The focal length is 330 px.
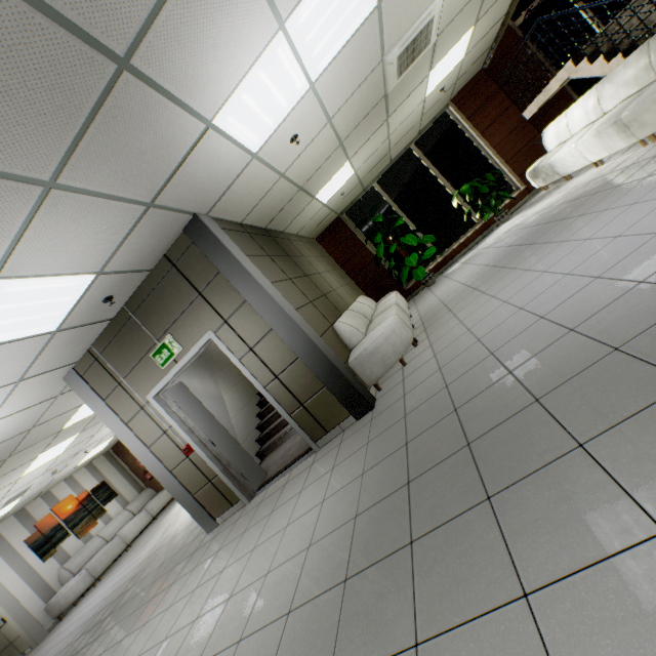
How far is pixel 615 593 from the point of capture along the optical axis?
1.01 meters

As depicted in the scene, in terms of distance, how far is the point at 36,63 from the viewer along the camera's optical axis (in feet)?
5.77

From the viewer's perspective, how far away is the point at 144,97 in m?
2.36

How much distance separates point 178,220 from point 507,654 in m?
4.39

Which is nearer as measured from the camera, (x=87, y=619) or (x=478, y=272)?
(x=478, y=272)

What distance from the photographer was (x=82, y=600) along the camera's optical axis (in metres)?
9.41

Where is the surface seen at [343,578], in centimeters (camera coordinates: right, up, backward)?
(10, -151, -198)

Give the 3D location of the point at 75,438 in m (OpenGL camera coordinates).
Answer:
(-6.42, -2.80, -8.33)

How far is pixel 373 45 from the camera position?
156 inches

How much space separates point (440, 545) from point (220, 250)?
372cm

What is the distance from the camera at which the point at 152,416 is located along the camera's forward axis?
4.90m

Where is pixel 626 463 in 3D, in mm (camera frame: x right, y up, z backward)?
(1187, -539, -1303)

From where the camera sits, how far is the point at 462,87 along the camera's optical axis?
8.45 metres

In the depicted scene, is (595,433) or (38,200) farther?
(38,200)

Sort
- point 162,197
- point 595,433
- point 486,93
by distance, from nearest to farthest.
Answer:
point 595,433 < point 162,197 < point 486,93

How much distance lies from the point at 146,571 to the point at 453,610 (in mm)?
7229

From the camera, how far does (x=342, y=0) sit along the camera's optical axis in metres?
3.01

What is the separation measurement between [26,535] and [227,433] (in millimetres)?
9988

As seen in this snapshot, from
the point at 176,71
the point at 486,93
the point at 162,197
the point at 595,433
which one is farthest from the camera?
the point at 486,93

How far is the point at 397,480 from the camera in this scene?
7.95 feet

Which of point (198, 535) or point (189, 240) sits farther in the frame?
point (198, 535)

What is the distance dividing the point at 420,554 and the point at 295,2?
157 inches

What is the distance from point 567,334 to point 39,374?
6033 mm
